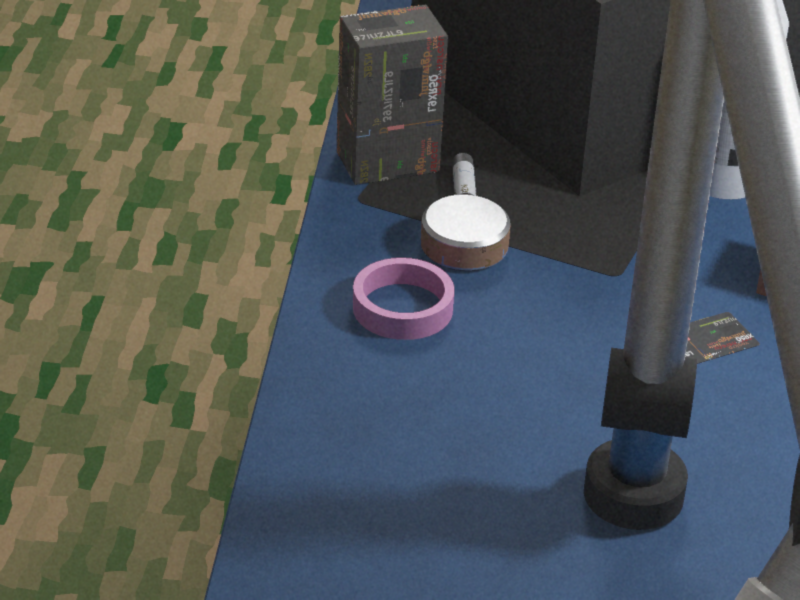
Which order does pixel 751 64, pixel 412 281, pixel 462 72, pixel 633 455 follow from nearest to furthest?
pixel 751 64, pixel 633 455, pixel 412 281, pixel 462 72

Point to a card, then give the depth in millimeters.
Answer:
(717, 337), 1906 millimeters

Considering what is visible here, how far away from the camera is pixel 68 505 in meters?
2.622

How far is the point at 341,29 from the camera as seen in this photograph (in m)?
2.030

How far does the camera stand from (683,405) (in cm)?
162.5

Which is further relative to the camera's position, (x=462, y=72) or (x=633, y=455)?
(x=462, y=72)

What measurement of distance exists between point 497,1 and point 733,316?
41.2cm

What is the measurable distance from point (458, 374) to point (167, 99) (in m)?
1.651

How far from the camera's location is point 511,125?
2.140 m

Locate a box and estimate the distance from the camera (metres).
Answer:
(390, 93), 2.025 metres

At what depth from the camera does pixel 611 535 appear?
1693 millimetres

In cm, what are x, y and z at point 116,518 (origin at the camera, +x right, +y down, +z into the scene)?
(-35.7, 27.5, 260.7)

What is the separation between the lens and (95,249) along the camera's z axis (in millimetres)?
3057

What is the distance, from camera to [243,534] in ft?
5.502

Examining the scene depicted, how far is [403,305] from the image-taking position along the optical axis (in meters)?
1.927

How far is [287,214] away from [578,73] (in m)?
1.190

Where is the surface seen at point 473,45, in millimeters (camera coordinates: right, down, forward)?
(76, -265, 2150)

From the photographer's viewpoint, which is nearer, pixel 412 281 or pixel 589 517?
pixel 589 517

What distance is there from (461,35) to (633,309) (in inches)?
24.70
